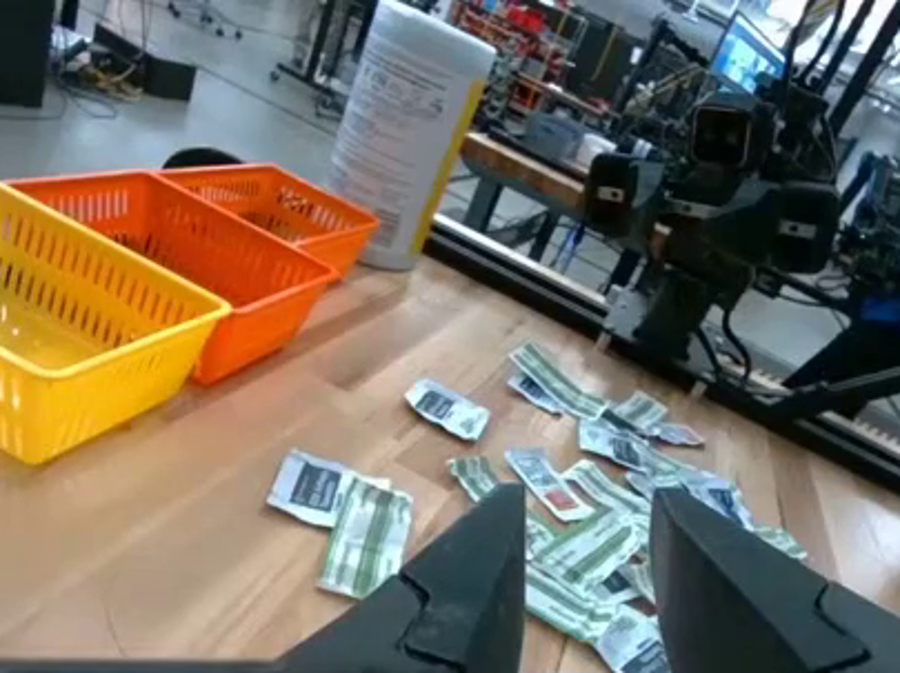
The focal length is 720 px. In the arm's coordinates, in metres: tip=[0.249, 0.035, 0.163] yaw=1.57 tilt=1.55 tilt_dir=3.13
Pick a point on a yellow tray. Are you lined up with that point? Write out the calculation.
Yellow tray: at (85, 325)
Spot straight below the gripper: below the image
Error right in the image ≈ -0.209 m
Error up in the image ≈ 0.273 m
Image right, in the arm's axes = (cos(yaw), sin(yaw)) = (cos(1.57), sin(1.57)) = (0.001, 1.000)
Image up, in the arm's axes = (-sin(yaw), cos(yaw)) = (-1.000, 0.001)
Move = error right × image right + error up × image up = -0.209 × (0.001, 1.000) + 0.273 × (-1.000, 0.001) = (-0.273, -0.209) m
New position = tip + move = (0.249, 0.035) + (-0.273, -0.209) = (-0.024, -0.174) m
Distance to move = √((-0.273)² + (-0.209)²) = 0.344 m
Lined up (within 0.02 m)? 0.344 ≥ 0.02, so no
